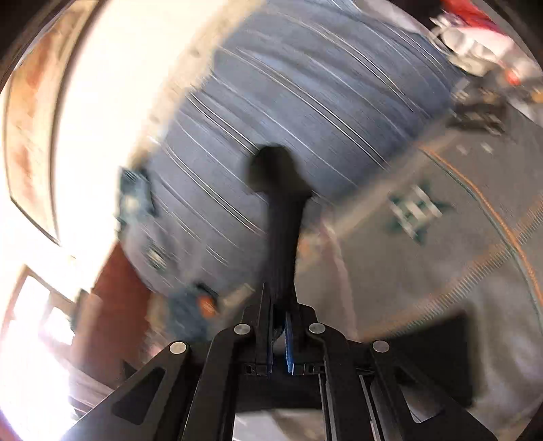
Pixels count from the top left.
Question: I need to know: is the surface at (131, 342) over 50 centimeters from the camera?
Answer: Yes.

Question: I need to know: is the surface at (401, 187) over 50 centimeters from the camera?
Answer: No.

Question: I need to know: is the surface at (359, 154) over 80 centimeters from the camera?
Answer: No.

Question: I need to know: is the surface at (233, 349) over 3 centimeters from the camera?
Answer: Yes.

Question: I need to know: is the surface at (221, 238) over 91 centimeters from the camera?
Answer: No.

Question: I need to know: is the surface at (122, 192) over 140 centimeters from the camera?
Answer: No.

